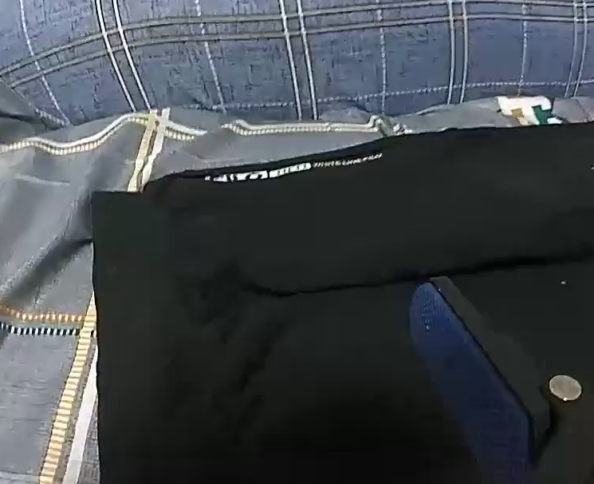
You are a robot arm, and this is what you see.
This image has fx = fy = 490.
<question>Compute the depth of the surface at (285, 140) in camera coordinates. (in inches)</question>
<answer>Depth: 15.2 in.</answer>
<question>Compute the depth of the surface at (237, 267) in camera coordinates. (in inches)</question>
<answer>Depth: 10.6 in.</answer>
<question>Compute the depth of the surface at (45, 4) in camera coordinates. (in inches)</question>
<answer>Depth: 13.3 in.</answer>
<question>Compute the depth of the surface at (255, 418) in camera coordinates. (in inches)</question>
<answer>Depth: 8.5 in.</answer>
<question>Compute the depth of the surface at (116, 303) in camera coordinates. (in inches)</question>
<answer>Depth: 9.8 in.</answer>
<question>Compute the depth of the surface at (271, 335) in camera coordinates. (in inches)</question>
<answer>Depth: 9.8 in.</answer>
